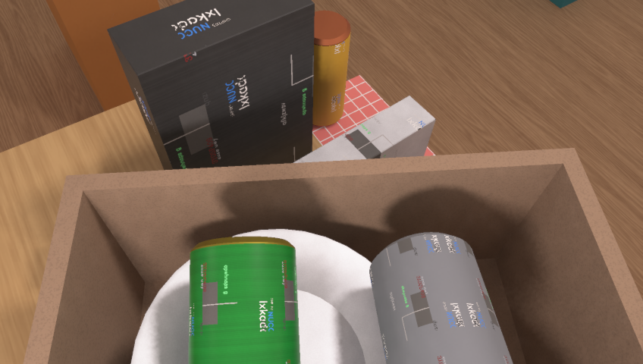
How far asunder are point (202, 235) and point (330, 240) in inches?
4.34

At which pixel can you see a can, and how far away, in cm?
(330, 67), 53.5 cm

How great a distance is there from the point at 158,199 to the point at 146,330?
9.5 centimetres

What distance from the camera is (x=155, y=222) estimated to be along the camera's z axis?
1.333ft

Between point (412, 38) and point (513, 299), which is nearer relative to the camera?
point (513, 299)

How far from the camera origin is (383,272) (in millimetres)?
342

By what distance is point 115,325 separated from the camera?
411 mm

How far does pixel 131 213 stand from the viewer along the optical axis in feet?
1.285

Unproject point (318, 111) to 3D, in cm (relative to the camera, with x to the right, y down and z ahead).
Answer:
(-0.3, -8.2, 59.3)

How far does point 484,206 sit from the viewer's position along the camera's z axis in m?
0.430

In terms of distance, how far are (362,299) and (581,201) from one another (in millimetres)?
175

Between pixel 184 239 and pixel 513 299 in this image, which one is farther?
pixel 513 299

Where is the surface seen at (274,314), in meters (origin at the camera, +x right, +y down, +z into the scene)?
(-0.027, 0.075, 0.289)

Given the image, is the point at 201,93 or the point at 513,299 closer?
the point at 201,93

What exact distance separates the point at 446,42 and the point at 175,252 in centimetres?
187.9

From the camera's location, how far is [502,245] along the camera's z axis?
0.499 metres

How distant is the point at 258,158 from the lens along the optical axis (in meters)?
0.536

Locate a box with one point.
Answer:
[223, 80]

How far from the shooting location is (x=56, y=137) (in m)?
0.599
